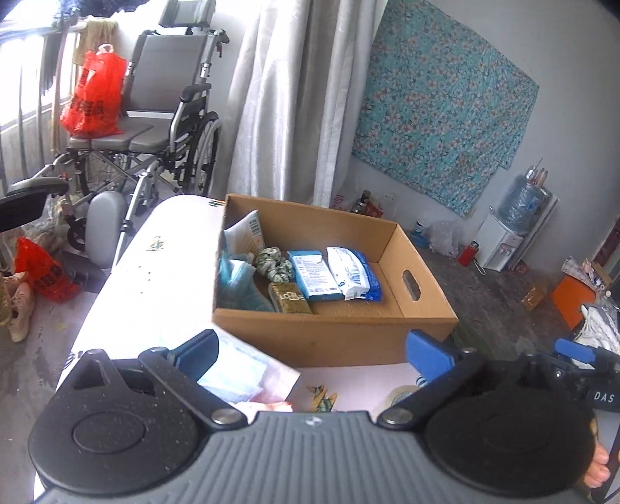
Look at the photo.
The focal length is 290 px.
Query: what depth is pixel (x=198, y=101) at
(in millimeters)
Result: Pixel (x=198, y=101) appears at a camera distance of 1017 millimeters.
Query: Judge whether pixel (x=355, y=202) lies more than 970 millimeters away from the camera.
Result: yes
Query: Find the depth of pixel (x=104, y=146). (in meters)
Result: Seen from the camera, pixel (x=104, y=146) lies at a depth of 0.768 meters.
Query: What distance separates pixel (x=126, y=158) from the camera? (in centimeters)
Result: Relative to the camera, pixel (x=126, y=158) sits at a depth of 107.5 centimeters.
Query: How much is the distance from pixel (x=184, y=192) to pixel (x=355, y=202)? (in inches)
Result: As the crow flies, pixel (x=184, y=192) to pixel (x=355, y=202) is 39.7 inches.
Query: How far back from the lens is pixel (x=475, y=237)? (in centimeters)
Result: Seen from the camera, pixel (x=475, y=237) lies at a depth of 200.1 centimeters.
